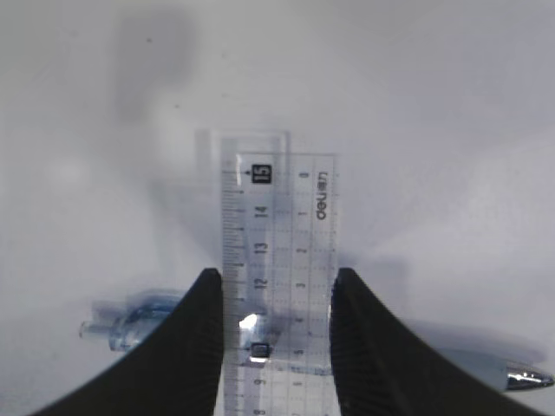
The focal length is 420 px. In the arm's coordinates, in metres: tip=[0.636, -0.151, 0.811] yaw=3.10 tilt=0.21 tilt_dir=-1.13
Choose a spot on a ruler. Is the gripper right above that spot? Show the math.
Ruler: at (277, 198)
Spot straight below the gripper: (278, 262)
Gap right in the image ≈ -0.001 m
Gap up in the image ≈ 0.020 m
Image right, in the arm's axes = (cos(yaw), sin(yaw)) = (cos(3.10), sin(3.10)) = (-0.999, 0.042)
Image up, in the arm's axes = (-sin(yaw), cos(yaw)) = (-0.042, -0.999)
Move = gap right × image right + gap up × image up = -0.001 × (-0.999, 0.042) + 0.020 × (-0.042, -0.999) = (0.000, -0.020) m
Goal = tip + move = (0.636, -0.151) + (0.000, -0.020) = (0.636, -0.171) m
Distance to move = √(0.000² + (-0.020)²) = 0.02000 m
Lined up (within 0.02 m)? 0.02000 ≥ 0.02, so no
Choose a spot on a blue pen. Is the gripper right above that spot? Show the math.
Blue pen: at (139, 316)
Spot straight below the gripper: (278, 262)
Gap right in the image ≈ -0.047 m
Gap up in the image ≈ -0.022 m
Image right, in the arm's axes = (cos(yaw), sin(yaw)) = (cos(3.10), sin(3.10)) = (-0.999, 0.042)
Image up, in the arm's axes = (-sin(yaw), cos(yaw)) = (-0.042, -0.999)
Move = gap right × image right + gap up × image up = -0.047 × (-0.999, 0.042) + (-0.022) × (-0.042, -0.999) = (0.048, 0.020) m
Goal = tip + move = (0.636, -0.151) + (0.048, 0.020) = (0.684, -0.131) m
Distance to move = √(0.048² + 0.020²) = 0.052 m
Lined up (within 0.02 m)? 0.052 ≥ 0.02, so no
